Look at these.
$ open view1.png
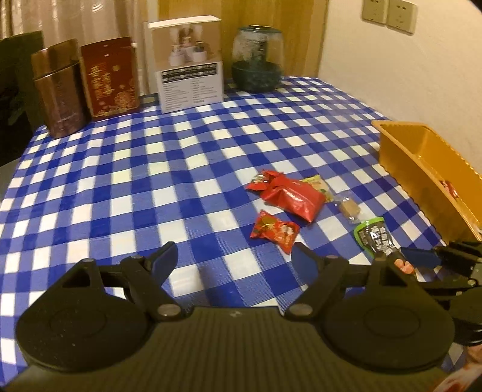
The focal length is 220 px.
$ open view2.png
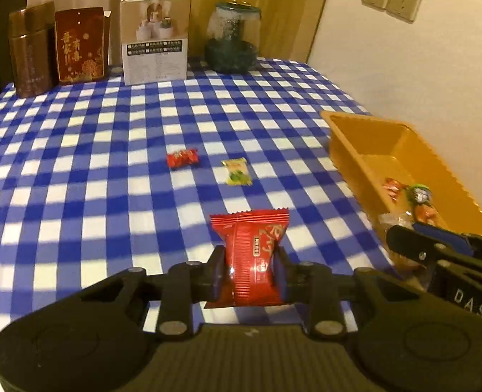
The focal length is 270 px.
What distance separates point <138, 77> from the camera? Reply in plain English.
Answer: 47.8 centimeters, roughly.
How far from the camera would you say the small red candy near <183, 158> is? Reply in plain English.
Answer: Looks like 33.4 centimeters.
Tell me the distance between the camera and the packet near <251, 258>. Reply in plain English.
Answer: 14.2 centimeters from the camera.
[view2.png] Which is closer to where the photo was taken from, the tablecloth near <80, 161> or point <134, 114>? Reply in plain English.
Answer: Looks like the tablecloth near <80, 161>.
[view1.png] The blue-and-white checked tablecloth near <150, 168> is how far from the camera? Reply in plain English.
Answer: That's 29.9 centimeters.
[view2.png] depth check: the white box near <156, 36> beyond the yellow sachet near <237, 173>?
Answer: yes
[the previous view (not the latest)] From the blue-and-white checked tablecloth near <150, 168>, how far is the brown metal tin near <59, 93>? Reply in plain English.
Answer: They're about 27.6 centimeters apart.
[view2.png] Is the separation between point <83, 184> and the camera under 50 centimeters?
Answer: yes
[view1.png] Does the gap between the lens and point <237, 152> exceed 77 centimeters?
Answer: no
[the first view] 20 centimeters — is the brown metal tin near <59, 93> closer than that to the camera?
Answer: no
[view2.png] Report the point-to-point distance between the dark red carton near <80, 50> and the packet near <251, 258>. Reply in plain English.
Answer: My estimate is 53.9 centimeters.
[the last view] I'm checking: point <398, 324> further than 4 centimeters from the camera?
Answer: yes
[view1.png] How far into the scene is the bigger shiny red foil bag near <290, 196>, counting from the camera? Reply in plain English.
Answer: Depth: 23.7 centimeters.
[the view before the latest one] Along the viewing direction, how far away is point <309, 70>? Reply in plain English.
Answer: Close to 64.7 centimeters.
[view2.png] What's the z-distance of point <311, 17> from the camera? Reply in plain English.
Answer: The depth is 62.7 centimeters.
